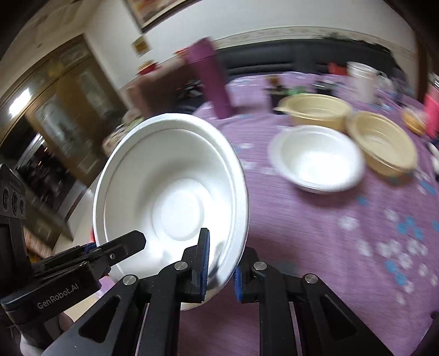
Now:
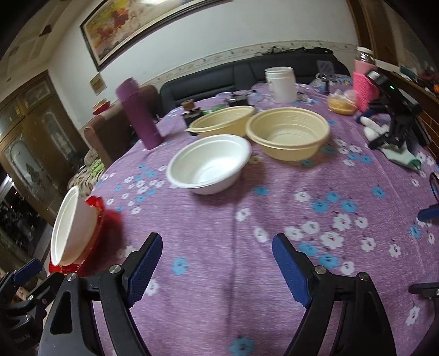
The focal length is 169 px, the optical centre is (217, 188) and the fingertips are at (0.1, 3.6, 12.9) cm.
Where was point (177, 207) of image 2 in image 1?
[275, 199]
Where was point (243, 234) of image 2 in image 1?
[349, 244]
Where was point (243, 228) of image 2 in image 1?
[348, 238]
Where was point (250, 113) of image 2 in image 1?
[346, 109]
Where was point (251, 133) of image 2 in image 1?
[359, 138]
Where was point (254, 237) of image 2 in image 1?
[357, 249]
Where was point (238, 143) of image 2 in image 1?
[346, 144]
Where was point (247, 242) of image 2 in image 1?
[352, 253]
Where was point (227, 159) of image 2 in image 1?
[331, 156]
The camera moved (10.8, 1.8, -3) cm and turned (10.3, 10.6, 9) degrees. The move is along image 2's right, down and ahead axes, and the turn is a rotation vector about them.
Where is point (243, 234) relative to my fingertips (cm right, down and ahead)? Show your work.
In image 1: (349, 244)
Lens distortion: too large to triangulate
Depth ≈ 19.3 cm
Right of the camera ≈ 3.2 cm
Down from the camera ≈ 5.5 cm
From the fingertips = (right, down, depth) - fingertips = (3.2, 5.5, 19.3) - (0.1, 3.6, 12.9) = (3.1, 1.9, 6.4) cm
Between the fingers? no
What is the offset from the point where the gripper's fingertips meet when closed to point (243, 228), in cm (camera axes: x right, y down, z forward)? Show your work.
In image 1: (348, 238)
Lens distortion: too large to triangulate
Depth ≈ 19.9 cm
Right of the camera ≈ 3.2 cm
Down from the camera ≈ 4.8 cm
From the fingertips = (right, down, depth) - fingertips = (3.2, 4.8, 19.9) - (0.1, 3.6, 12.9) = (3.1, 1.2, 7.0) cm
Between the fingers? no
